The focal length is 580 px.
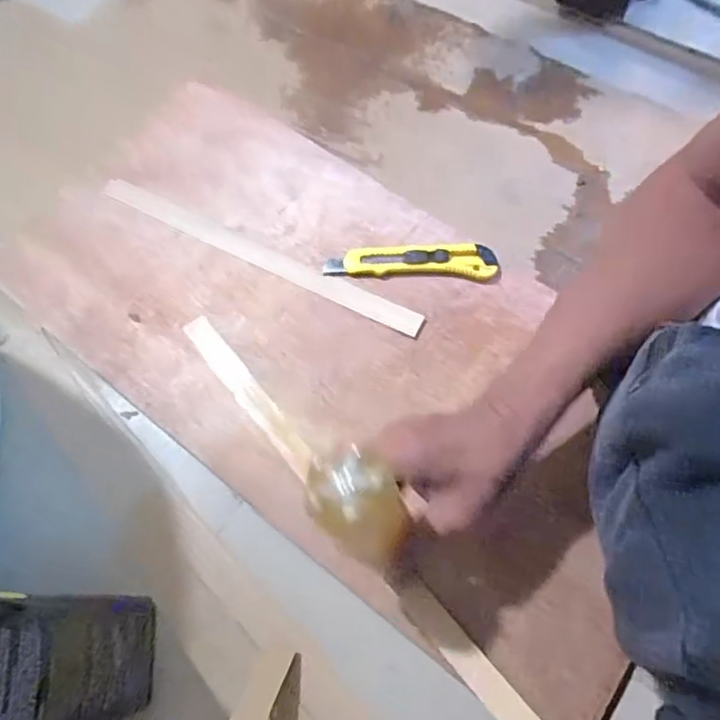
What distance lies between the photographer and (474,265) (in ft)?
1.806

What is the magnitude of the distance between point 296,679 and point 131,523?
0.187 m

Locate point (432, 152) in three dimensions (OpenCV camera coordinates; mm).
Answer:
(79, -225, 632)

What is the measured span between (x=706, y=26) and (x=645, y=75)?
3.72 inches

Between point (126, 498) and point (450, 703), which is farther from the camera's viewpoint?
point (126, 498)

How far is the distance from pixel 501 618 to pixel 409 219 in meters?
0.368

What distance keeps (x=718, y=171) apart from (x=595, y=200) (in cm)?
30.4

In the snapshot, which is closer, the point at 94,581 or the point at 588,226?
the point at 94,581

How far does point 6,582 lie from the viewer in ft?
1.516

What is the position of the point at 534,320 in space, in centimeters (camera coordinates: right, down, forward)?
(16.1, -3.6, 53.7)

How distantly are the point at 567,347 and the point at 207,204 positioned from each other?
15.56 inches

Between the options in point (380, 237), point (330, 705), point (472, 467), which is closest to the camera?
point (472, 467)

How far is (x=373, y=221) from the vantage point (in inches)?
22.95

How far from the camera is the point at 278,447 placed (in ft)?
1.615

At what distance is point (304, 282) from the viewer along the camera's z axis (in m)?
0.559

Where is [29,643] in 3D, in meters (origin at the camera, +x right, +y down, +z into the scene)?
(-0.173, 0.148, 0.303)

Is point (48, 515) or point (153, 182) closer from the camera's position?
point (48, 515)

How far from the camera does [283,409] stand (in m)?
0.506

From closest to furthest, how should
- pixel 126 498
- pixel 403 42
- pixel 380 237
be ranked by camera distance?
pixel 126 498, pixel 380 237, pixel 403 42

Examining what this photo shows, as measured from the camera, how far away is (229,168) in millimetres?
605

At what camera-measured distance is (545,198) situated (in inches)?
24.12

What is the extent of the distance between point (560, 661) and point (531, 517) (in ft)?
0.344

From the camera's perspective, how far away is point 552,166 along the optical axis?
24.78 inches
